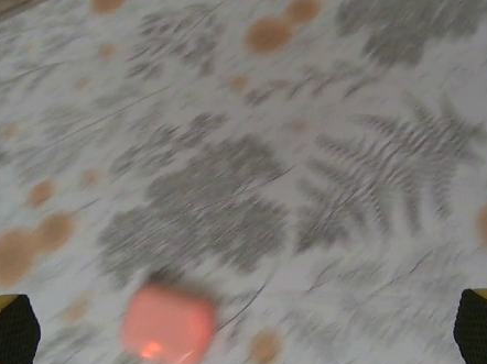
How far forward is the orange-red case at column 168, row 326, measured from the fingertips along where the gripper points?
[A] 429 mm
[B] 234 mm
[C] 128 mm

[C]

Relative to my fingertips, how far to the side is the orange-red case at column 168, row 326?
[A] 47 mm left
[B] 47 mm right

[A]

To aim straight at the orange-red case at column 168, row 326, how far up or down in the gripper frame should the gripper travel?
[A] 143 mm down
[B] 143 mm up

[A]

